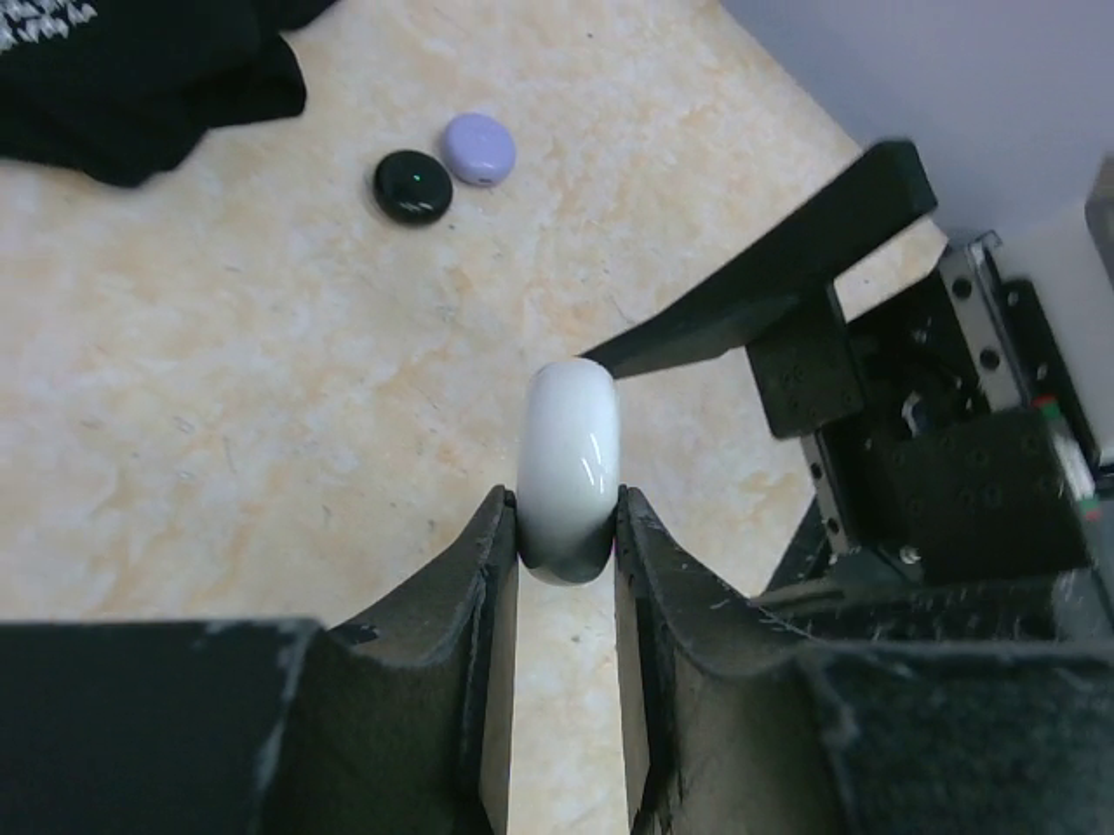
If I'm looking through this camera, how far away is the soft cloth (centimetres)? Just the number. Answer: 31.3
Give the true size of the white earbud along its longest axis. Use centimetres. Just the number. Answer: 4.5
What's the distance from my viewpoint to the light purple round puck near 477,146 (centimetres)? Just the number. Answer: 43.5
Between the soft cloth near 114,86 and the black puck near 411,183, how far is it (centimetres)? Just the number. Answer: 15.1
Which is the closer of the two, the black puck near 411,183 or the white earbud? Answer: white earbud
Tell me the distance between the light purple round puck near 477,146 and the white earbud near 566,491. Use centimetres. Just the number. Answer: 36.6
Can the hand, opened 7 centimeters, get around the black puck near 411,183? Answer: Yes.
